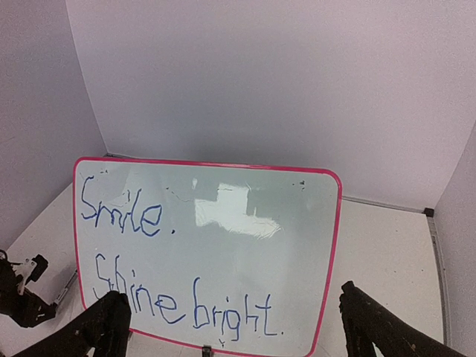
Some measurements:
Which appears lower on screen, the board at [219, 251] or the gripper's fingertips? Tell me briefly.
In the shot, the gripper's fingertips appear lower than the board at [219, 251].
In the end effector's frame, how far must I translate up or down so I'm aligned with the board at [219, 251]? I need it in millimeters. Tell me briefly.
Move 156 millimeters down.
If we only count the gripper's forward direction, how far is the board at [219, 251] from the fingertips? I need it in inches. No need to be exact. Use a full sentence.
Ignoring sideways offset, the board at [219, 251] is ahead of the fingertips along the tool axis by 8 inches.
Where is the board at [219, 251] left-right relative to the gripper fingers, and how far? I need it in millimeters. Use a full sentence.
Measured left/right from the fingertips, the board at [219, 251] sits 21 millimeters to the left.
